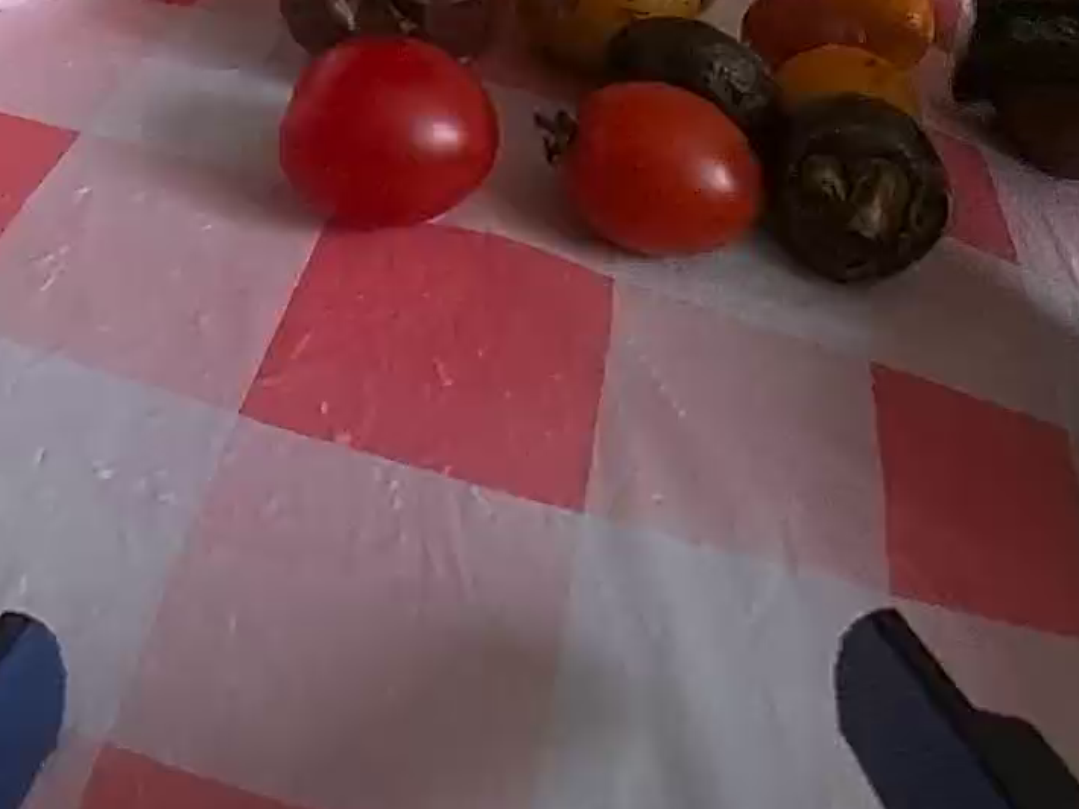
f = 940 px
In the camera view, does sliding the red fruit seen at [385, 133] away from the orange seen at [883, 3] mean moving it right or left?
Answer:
left
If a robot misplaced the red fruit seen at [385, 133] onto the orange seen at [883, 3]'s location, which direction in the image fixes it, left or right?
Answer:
left
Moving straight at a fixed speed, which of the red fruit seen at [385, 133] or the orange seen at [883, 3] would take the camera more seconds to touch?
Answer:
the orange
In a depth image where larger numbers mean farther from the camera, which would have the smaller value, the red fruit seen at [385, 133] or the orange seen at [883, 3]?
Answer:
the red fruit
